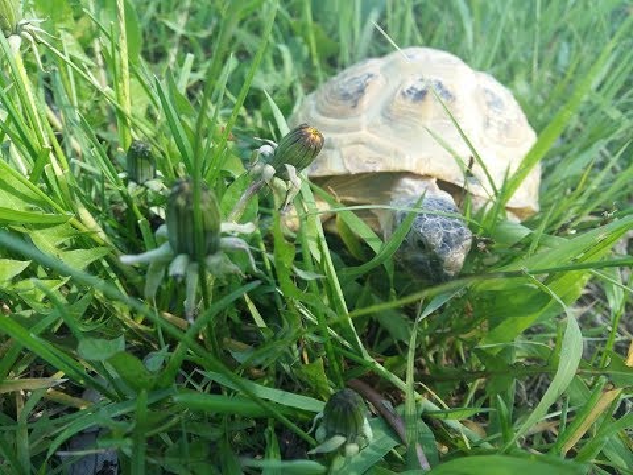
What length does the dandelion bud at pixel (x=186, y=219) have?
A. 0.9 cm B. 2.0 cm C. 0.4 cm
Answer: B
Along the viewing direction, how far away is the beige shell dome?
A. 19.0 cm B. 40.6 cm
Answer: B
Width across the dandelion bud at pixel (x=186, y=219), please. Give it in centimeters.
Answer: 1.4 cm
